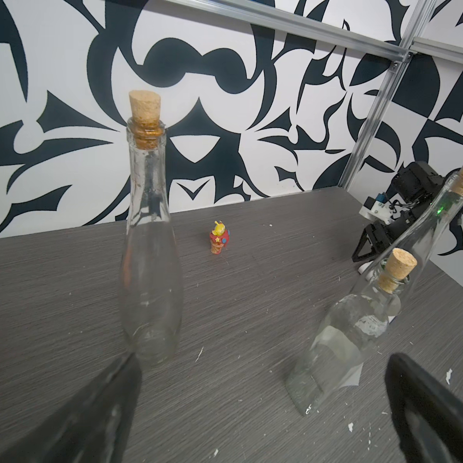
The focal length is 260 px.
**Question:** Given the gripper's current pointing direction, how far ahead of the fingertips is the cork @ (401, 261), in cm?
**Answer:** 12.7 centimeters.

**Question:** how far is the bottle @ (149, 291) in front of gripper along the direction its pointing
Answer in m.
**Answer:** 0.155 meters.

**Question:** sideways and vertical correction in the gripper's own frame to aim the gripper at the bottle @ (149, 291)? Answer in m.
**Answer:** 0.117 meters to the left / 0.101 meters down.

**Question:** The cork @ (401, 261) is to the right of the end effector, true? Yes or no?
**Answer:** Yes.

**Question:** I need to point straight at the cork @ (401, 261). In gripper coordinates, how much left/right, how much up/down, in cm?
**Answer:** 12.7 centimeters to the right / 4.4 centimeters down.

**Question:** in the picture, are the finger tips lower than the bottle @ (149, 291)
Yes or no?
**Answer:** Yes.

